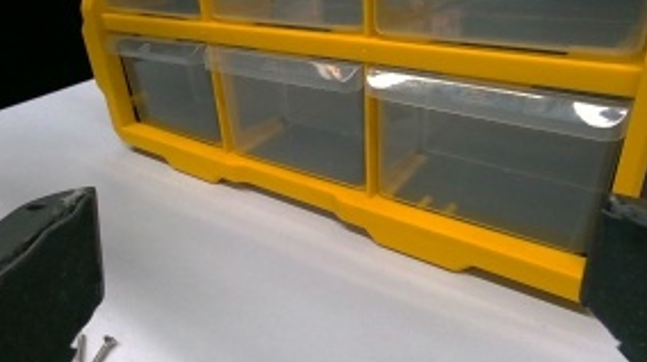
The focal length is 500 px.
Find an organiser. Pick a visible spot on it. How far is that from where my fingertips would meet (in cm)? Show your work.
Where the fingertips would meet: pixel (330, 194), depth ≈ 11.2 cm
Organiser: pixel (497, 153), depth ≈ 23.9 cm
Ahead = object depth - fingertip depth = 23.9 - 11.2 = 12.7 cm
Right of the fingertips ≈ 9.1 cm
Down from the fingertips ≈ -1.2 cm
Total distance = sqrt(ahead^2 + right^2 + down^2) = sqrt(12.7^2 + 9.1^2 + (-1.2)^2) = 15.7 cm
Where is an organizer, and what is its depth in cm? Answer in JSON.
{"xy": [411, 58], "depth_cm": 23.5}
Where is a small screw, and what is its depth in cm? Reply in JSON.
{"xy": [108, 340], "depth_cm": 24.8}
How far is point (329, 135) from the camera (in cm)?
30.1
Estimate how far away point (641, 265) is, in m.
0.078
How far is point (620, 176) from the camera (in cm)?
20.0
